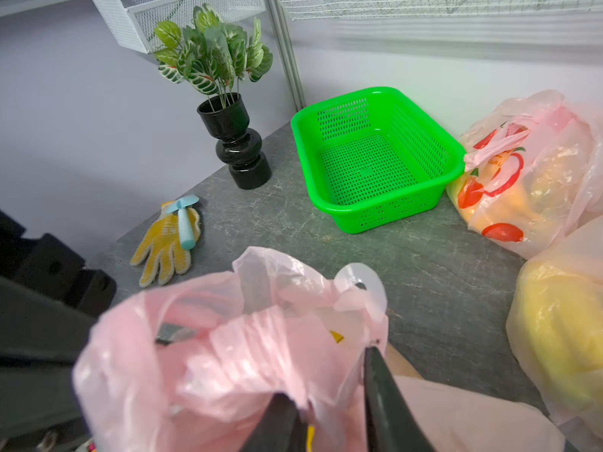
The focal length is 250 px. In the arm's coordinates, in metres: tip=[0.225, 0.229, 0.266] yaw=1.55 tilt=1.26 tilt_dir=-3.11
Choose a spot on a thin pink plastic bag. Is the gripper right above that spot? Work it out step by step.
Thin pink plastic bag: pixel (600, 324)
Going straight down, the gripper lands at: (375, 450)
Error right in the picture: about 0.215 m
Error up in the picture: about 0.070 m
Picture right, in the arm's axes = (cos(yaw), sin(yaw)) = (cos(1.55), sin(1.55)) = (0.021, 1.000)
Picture up, in the arm's axes = (-sin(yaw), cos(yaw)) = (-1.000, 0.021)
Move = error right * picture right + error up * picture up = 0.215 * (0.021, 1.000) + 0.070 * (-1.000, 0.021) = (-0.065, 0.216) m
New position = tip + move = (0.225, 0.229) + (-0.065, 0.216) = (0.160, 0.445) m
Length of the move = sqrt((-0.065)^2 + 0.216^2) = 0.226 m
Lined up (within 0.02 m)? 0.226 >= 0.02, so no
